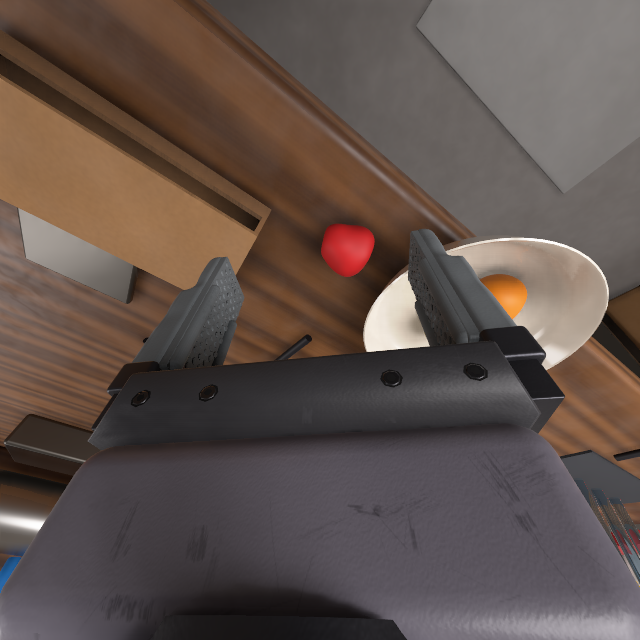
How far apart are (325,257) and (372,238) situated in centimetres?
4.7

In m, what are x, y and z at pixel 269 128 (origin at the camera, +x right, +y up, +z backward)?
(-0.041, 0.155, -0.223)

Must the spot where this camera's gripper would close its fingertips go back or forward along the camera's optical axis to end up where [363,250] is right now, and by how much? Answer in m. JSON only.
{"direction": "forward", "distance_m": 0.098}

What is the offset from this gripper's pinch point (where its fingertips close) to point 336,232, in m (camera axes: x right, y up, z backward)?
(0.015, 0.050, -0.097)

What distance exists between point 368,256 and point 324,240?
0.04 m

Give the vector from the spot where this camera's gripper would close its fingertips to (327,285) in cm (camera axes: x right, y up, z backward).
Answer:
(0.9, 1.2, -17.8)

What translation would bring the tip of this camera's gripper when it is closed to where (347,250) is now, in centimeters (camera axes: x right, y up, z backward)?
(2.5, 3.3, -9.6)

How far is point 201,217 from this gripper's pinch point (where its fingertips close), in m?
0.13

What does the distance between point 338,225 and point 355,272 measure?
4.6 centimetres

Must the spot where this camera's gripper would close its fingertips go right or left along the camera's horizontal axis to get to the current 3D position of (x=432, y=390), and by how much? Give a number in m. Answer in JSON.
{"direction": "right", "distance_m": 0.024}

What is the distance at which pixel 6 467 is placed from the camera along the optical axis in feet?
3.11

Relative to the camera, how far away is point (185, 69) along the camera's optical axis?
0.665ft

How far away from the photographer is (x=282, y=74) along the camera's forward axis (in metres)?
0.22

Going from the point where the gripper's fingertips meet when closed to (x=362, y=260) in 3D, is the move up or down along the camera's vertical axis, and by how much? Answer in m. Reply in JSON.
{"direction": "up", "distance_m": 0.026}

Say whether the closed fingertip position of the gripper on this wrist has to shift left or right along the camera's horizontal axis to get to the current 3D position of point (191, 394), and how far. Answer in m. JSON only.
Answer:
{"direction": "left", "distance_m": 0.031}

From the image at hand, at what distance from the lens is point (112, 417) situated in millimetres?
65

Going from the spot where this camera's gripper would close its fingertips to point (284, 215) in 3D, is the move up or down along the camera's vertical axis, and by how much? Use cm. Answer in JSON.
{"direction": "up", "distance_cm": 7.5}

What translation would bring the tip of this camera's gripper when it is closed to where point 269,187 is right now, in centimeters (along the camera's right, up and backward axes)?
(-4.7, 9.4, -10.5)

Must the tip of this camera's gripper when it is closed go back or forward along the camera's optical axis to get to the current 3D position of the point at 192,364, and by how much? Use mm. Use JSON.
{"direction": "back", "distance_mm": 46}

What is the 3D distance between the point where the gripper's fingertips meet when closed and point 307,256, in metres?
0.16
